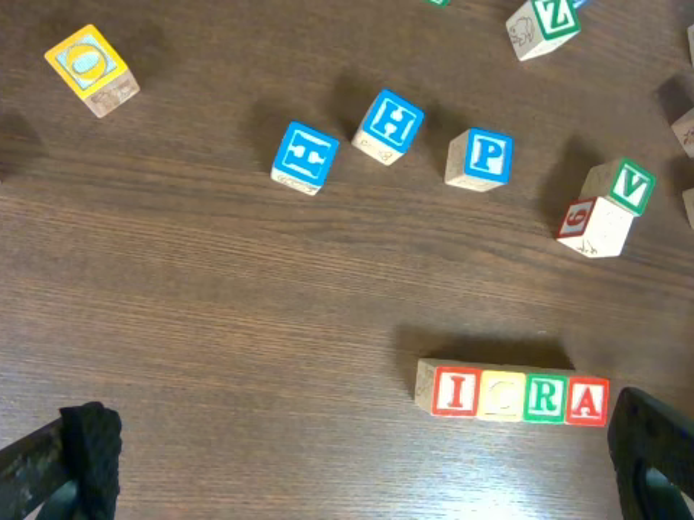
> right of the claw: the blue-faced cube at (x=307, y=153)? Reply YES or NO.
NO
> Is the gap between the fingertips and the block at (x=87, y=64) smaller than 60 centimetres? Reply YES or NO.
YES
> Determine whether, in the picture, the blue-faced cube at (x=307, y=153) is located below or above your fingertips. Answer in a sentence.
The blue-faced cube at (x=307, y=153) appears above the fingertips in the picture.
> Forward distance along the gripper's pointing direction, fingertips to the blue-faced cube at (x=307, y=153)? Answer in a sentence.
Moving straight along its axis, the tool tip reaches the level of the blue-faced cube at (x=307, y=153) after 0.197 metres.
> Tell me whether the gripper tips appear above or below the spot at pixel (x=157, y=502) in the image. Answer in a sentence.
In the image, the gripper tips are above the spot at pixel (x=157, y=502).
